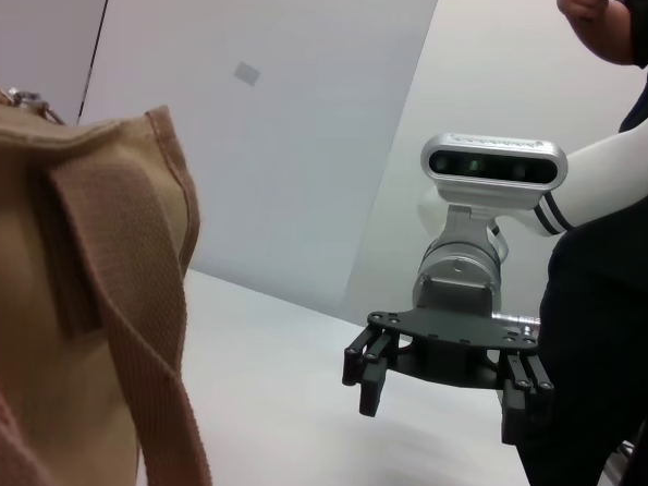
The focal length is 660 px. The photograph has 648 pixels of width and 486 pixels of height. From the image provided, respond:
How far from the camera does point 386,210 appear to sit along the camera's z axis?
72.33 inches

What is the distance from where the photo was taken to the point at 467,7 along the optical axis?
1740 mm

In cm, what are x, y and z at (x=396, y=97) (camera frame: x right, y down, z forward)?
(9.4, -18.9, 86.3)

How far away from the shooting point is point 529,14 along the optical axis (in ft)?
5.71

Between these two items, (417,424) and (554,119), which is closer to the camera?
(417,424)

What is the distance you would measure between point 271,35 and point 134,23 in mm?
180

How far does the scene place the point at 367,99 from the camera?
865 millimetres

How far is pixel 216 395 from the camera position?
1.713ft

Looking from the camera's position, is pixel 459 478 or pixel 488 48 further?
pixel 488 48

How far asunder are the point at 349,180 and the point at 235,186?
153mm

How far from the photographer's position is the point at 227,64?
86.4 cm

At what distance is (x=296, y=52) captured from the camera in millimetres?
856

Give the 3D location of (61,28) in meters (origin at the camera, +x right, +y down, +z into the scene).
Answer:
(-0.310, -0.253, 0.784)

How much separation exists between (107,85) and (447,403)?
1.937 ft

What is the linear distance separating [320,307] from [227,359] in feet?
1.08

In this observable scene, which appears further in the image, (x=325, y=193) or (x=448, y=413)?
(x=325, y=193)

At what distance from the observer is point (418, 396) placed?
2.187ft
